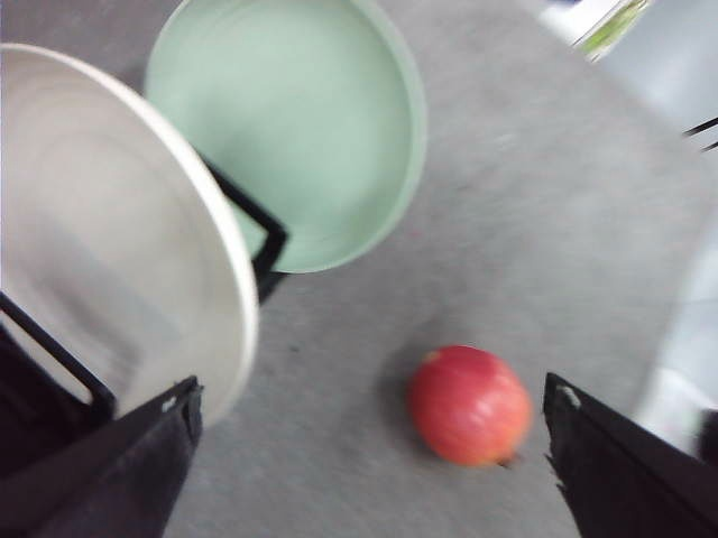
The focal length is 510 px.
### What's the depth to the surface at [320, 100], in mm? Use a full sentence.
The distance from the camera to the surface at [320, 100] is 362 mm.

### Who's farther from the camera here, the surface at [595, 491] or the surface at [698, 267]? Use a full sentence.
Of the surface at [595, 491] and the surface at [698, 267], the one farther from the camera is the surface at [698, 267].

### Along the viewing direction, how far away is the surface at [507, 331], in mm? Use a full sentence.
Measured from the camera, the surface at [507, 331] is 460 mm away.

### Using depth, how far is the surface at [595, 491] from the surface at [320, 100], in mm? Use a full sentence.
The real-world distance between the surface at [595, 491] and the surface at [320, 100] is approximately 318 mm.

